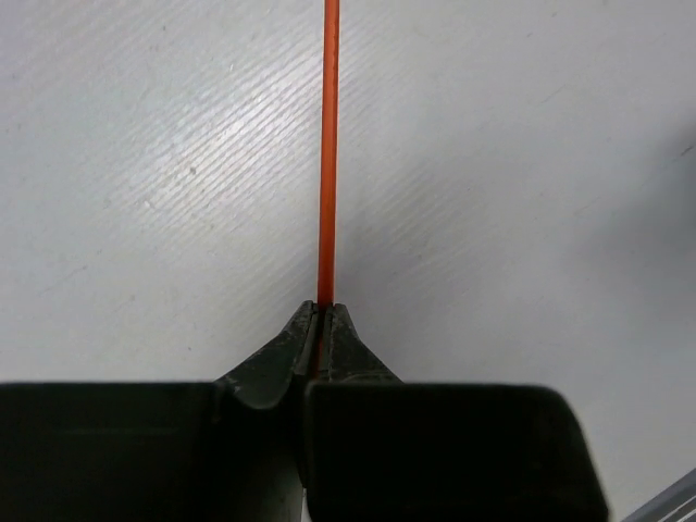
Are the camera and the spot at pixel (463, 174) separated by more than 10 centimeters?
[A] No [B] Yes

[B]

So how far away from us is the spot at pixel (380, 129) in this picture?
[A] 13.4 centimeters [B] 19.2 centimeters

[B]

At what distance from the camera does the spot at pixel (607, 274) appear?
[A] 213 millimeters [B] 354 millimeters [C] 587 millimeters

[A]

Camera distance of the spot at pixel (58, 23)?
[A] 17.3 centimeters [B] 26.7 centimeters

[A]

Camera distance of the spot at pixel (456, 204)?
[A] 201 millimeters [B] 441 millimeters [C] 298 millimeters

[A]

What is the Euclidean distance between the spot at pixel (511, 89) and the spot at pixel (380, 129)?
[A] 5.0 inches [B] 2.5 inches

[B]

